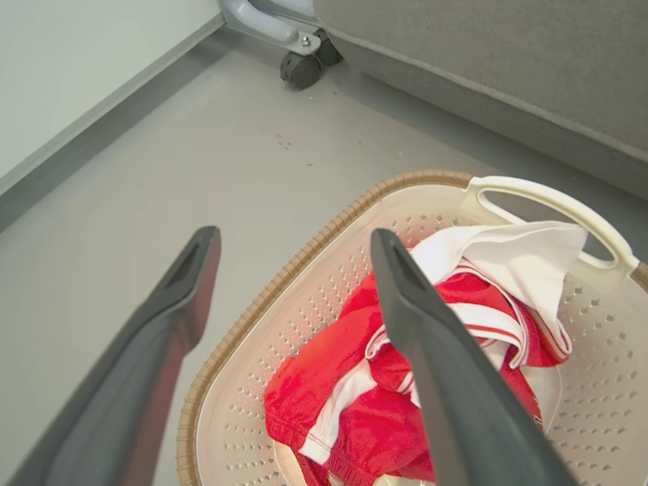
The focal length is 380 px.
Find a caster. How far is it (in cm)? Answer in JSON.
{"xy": [300, 65], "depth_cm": 58.1}
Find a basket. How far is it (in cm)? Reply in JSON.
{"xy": [623, 395], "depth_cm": 23.9}
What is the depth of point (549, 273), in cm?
27.2
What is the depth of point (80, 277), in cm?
50.8
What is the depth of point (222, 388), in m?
0.266
